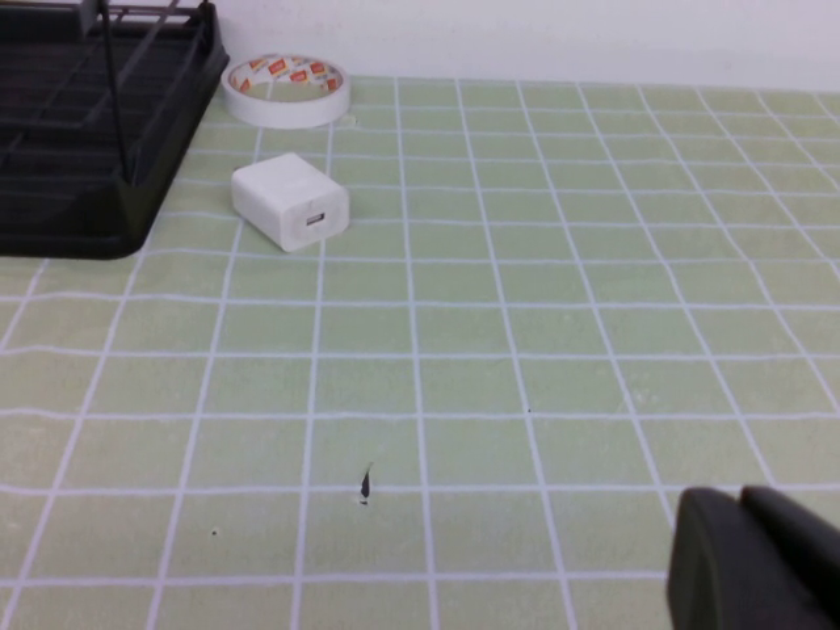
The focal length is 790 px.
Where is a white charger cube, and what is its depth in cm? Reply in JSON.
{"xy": [284, 196], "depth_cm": 44.0}
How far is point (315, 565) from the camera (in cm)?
30.0
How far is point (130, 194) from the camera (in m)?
0.43
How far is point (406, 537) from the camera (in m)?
0.31
